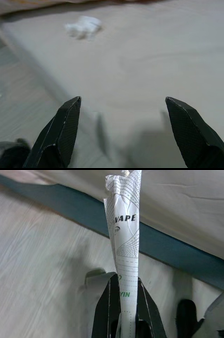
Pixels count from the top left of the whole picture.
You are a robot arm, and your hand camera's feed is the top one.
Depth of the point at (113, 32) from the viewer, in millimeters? 254 millimeters from the camera.
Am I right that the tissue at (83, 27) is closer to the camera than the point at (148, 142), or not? no
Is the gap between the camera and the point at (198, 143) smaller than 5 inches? yes
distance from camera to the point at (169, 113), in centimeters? The camera is 10.4 centimeters from the point at (169, 113).
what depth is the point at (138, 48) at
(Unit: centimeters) 21.6 centimeters.
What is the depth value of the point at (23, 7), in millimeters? It's 334 millimeters away.
